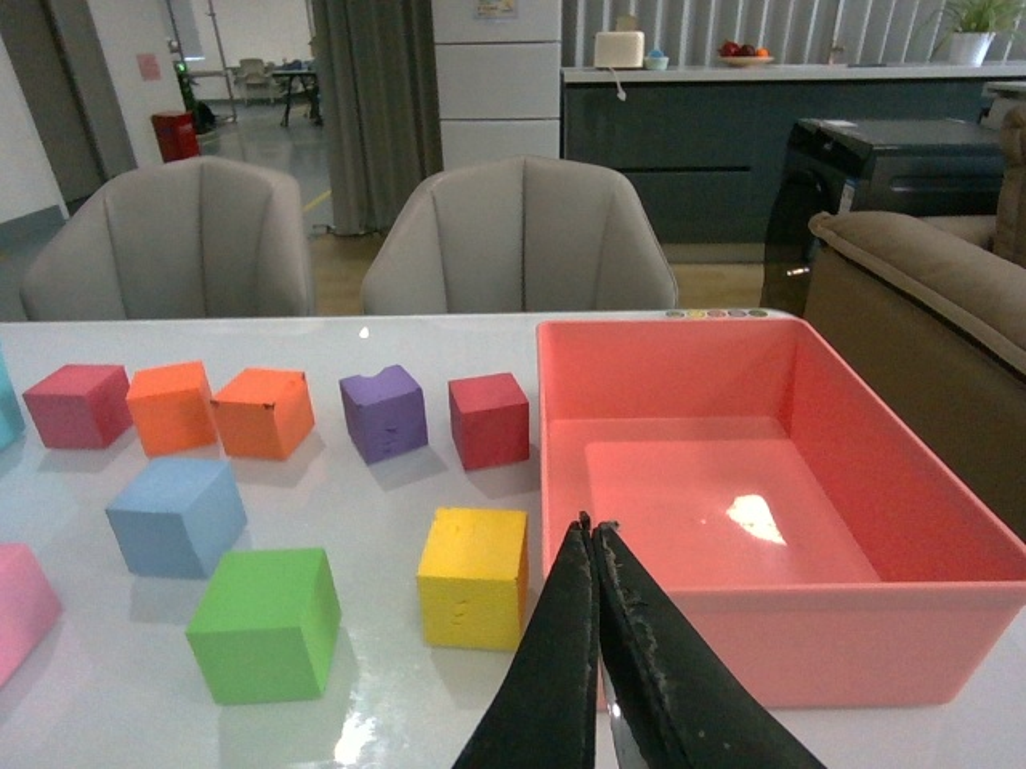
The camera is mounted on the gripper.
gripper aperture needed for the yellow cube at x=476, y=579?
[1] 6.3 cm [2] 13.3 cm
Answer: 1
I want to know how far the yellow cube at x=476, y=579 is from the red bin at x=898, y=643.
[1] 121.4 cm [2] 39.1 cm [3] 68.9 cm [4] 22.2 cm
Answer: 4
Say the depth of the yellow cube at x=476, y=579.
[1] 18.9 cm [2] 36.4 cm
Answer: 2
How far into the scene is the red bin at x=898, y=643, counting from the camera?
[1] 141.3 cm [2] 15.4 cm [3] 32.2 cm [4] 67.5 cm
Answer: 3
